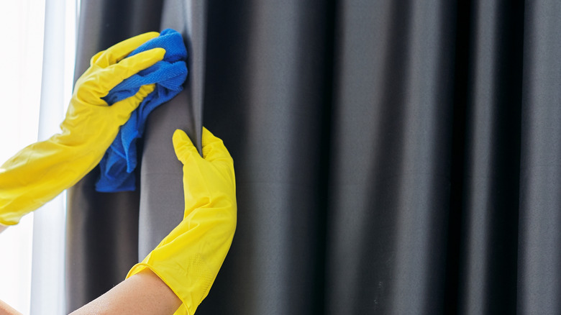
From the look of it, the blue microfiber cloth at [134, 125] is 33 in from the camera.
